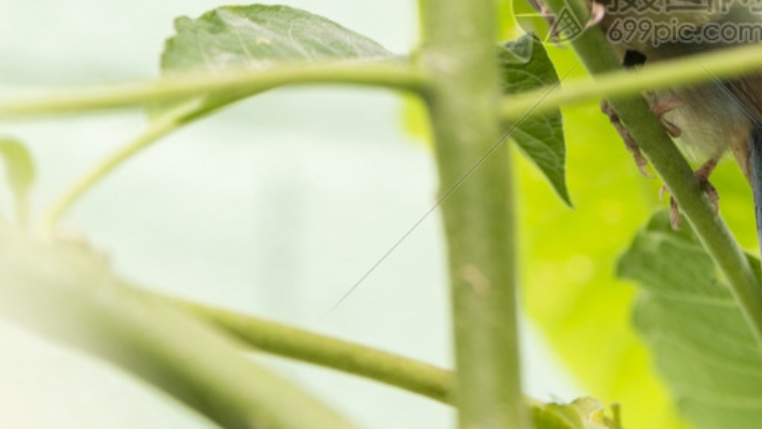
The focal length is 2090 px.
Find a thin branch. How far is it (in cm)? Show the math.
Pixel: (327, 349)
Edge pixels: (152, 293), (455, 388)
Apparent size = sqrt((455 - 152)^2 + (388 - 293)^2) = 318 px
Real size: about 6.4 cm
Distance = focal length * real size / apparent size = 2090 * 6.4 / 318 = 42.1 cm
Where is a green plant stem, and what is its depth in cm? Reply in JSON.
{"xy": [648, 132], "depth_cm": 49.7}
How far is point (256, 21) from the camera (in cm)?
48.4
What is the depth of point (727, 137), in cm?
66.9
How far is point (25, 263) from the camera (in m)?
0.380
